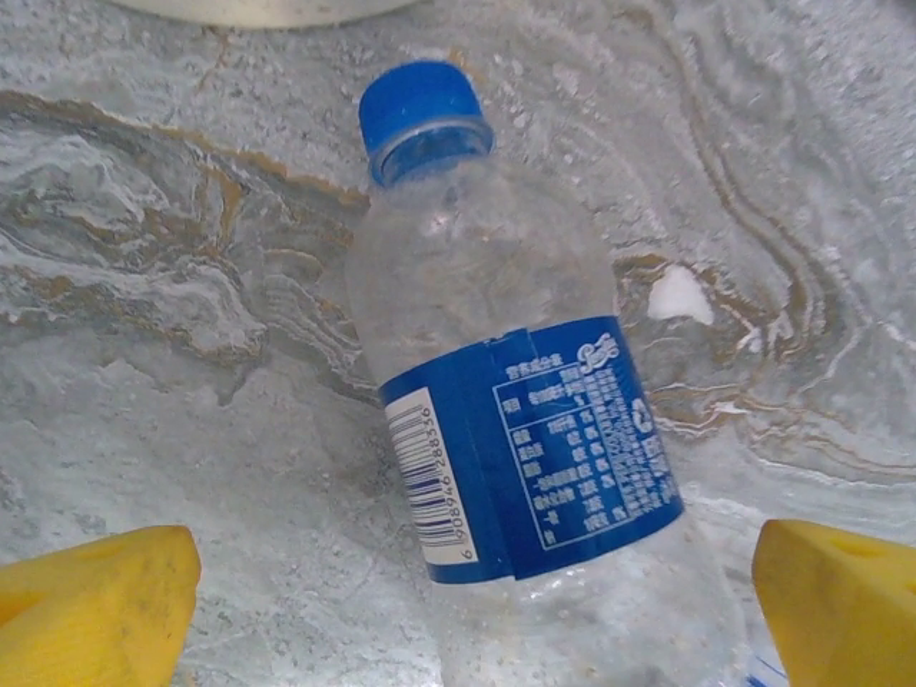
Query: in camera coordinates (x right, y down, z forward), what is the position of the blue-capped bottle? use millimetres.
Result: (-2, -7, 110)
